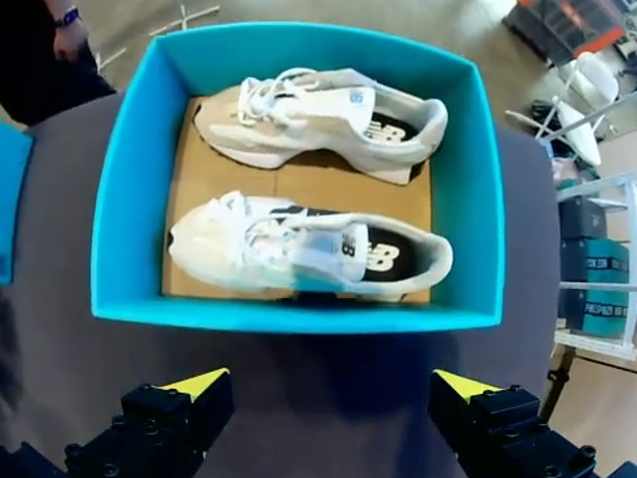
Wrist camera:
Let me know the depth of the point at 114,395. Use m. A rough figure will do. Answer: 0.29 metres
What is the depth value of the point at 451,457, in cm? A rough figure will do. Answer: 32 centimetres
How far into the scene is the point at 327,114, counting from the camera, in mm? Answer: 236 millimetres
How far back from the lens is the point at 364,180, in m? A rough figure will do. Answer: 0.35 metres
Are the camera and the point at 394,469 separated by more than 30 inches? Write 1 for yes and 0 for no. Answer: 0
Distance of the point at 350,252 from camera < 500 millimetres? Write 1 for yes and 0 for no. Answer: 1
